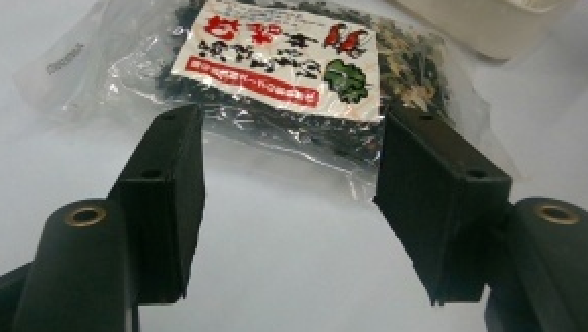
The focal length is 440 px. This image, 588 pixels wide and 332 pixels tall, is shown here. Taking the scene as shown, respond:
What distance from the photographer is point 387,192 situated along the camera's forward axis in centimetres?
11.1

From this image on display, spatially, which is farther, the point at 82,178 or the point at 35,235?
the point at 82,178

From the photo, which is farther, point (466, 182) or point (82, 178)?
point (82, 178)

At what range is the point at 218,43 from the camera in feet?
0.875

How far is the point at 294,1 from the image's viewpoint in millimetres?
333

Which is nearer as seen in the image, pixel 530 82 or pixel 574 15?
pixel 530 82

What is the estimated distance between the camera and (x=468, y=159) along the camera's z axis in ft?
0.285

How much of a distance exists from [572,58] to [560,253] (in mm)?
411

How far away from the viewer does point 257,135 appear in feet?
0.775

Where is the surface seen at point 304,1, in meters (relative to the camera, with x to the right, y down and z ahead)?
(0.007, -0.125, 0.334)

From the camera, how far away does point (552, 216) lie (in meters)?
0.077

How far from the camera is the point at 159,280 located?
0.273 ft

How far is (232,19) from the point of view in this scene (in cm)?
29.2

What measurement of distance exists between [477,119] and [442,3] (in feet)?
0.390

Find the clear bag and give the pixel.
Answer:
[281,78]

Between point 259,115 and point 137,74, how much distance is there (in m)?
0.072

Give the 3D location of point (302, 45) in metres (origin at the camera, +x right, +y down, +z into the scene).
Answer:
(0.005, -0.076, 0.281)
